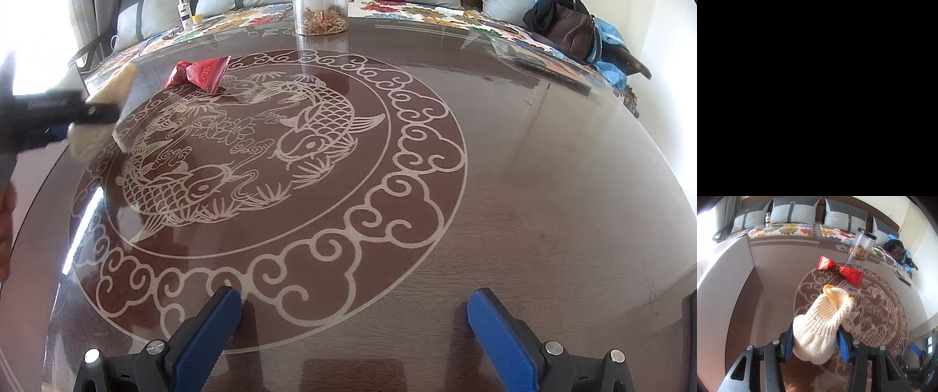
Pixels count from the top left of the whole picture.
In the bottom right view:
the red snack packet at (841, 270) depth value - 21 cm
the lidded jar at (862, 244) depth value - 28 cm
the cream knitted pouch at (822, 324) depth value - 10 cm
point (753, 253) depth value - 24 cm
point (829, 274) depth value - 23 cm
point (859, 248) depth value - 30 cm
